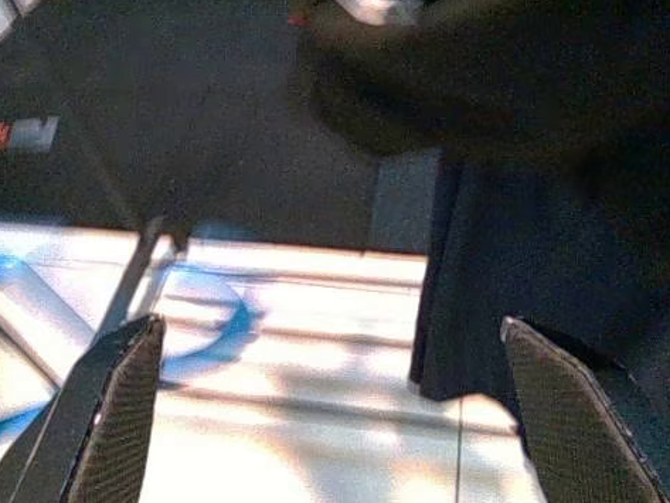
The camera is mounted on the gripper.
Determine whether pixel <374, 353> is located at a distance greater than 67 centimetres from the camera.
Yes
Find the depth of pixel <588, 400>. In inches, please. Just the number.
3.4
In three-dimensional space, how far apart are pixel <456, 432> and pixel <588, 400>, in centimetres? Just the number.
83.8
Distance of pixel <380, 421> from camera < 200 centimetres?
Yes
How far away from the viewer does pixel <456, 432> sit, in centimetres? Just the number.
87.3
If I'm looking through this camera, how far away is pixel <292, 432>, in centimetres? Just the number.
88.0
